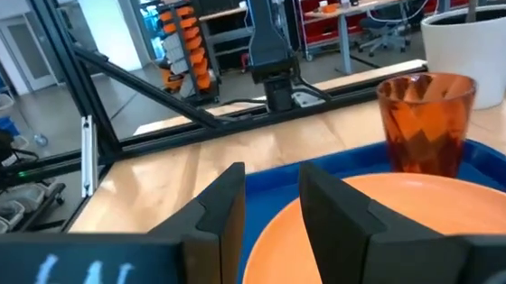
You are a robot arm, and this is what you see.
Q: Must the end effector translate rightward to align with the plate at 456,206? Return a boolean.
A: True
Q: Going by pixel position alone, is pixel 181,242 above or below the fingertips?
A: Below.
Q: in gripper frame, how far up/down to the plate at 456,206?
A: Down by 10.5 cm.
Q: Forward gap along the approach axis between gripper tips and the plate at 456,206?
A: ~11.9 cm.
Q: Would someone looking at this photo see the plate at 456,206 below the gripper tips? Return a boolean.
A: True.
